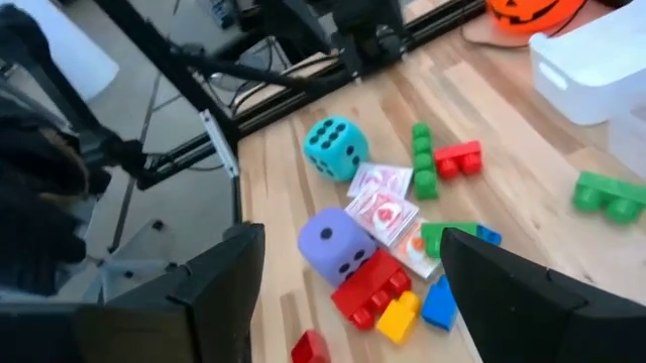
The spot at (320, 207) is it farther from camera than the spot at (266, 169)? True or false?

False

Which sits in front relative to the camera, the spot at (346, 238) or the spot at (152, 23)?

The spot at (346, 238)

Find the distance between the spot at (489, 342) and the camera.

3.2 inches

Estimate the distance between the camera and the spot at (218, 231).

70.1 inches

Depth reading at the spot at (206, 311)?

2.6 inches

Straight-line distance, the spot at (218, 231) to the spot at (152, 23)?

53.4 inches

How much distance lies between the spot at (346, 238) and the spot at (320, 207), point to point?

6.0 inches

